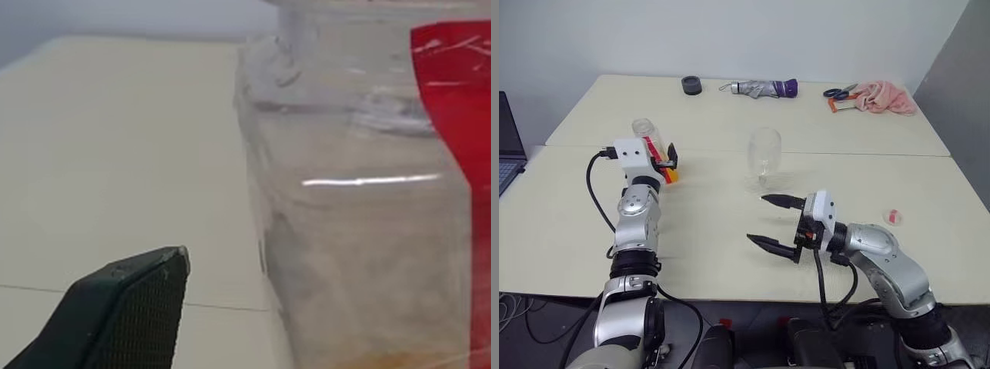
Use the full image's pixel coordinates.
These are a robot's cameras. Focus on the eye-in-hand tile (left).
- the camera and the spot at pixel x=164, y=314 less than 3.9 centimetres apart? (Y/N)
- N
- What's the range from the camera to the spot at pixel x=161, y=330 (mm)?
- 88 millimetres
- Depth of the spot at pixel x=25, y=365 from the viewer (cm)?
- 6.5 centimetres
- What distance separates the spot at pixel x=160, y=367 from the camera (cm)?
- 8.6 centimetres
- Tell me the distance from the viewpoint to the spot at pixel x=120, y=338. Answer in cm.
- 7.3 centimetres
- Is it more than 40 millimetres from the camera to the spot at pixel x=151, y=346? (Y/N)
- Y
